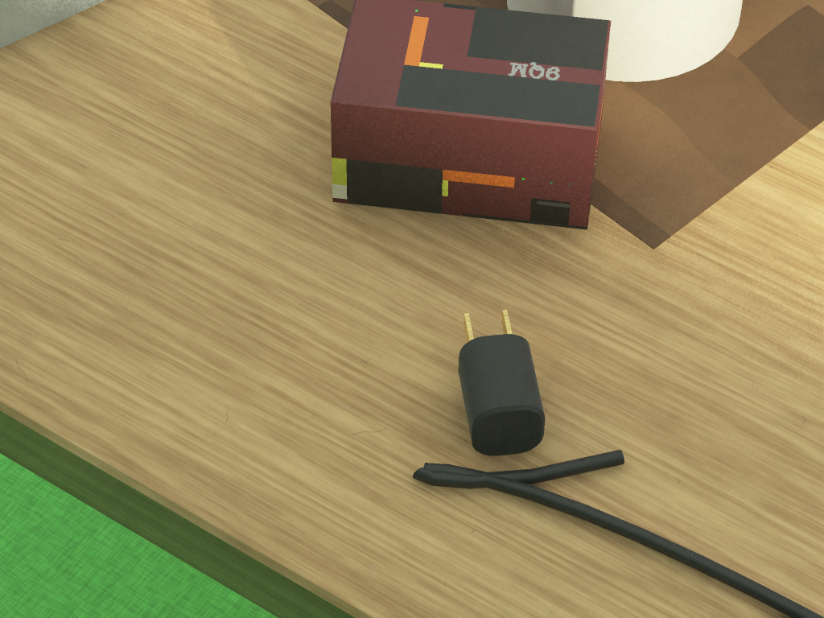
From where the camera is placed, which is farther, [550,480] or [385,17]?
[385,17]

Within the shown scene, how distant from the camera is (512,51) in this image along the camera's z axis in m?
0.823

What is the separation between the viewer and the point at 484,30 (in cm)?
82.9

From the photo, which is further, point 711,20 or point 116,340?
point 711,20

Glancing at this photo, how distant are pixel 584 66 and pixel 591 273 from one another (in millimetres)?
71

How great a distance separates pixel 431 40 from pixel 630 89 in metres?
0.093

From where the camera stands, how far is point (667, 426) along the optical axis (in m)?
0.780

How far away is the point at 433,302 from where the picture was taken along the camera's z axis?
32.06 inches

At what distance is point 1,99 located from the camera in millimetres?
877

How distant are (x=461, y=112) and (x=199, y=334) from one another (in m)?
0.114

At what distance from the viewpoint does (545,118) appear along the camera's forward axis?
0.801m

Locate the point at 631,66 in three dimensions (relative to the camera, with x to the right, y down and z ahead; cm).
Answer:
(8.0, -8.8, 87.9)

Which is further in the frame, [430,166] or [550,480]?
[430,166]

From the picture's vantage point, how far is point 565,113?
0.803m

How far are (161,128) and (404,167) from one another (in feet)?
0.324

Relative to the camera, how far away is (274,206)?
843mm

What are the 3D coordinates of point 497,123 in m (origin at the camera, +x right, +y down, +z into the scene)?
(0.029, -0.062, 0.803)
